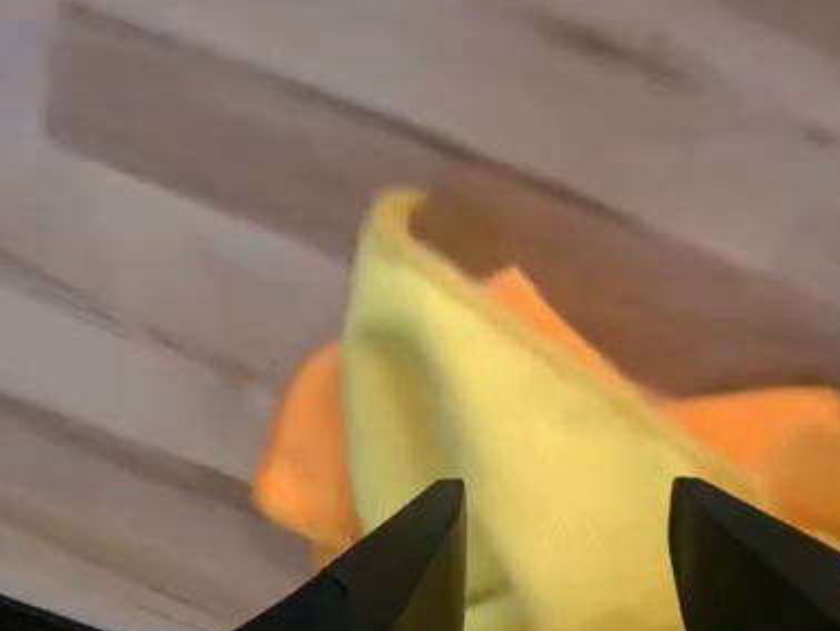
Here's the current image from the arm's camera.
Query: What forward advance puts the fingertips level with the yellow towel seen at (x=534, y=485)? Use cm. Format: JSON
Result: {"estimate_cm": 6}
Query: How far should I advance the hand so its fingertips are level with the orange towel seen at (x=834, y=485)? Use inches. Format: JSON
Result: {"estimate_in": 4}
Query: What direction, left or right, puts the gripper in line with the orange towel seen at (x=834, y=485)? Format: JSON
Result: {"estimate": "right"}
